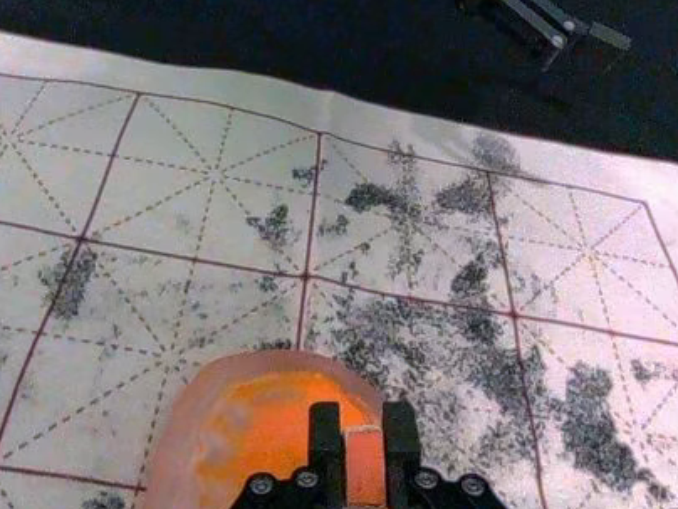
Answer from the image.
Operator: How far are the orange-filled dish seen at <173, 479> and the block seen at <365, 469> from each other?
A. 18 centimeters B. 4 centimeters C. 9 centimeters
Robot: C. 9 centimeters
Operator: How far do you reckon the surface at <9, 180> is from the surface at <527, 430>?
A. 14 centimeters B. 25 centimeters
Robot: B. 25 centimeters
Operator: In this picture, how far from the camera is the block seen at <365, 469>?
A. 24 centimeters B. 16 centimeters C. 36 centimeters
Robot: B. 16 centimeters
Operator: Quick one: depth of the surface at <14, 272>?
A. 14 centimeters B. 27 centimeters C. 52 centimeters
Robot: B. 27 centimeters
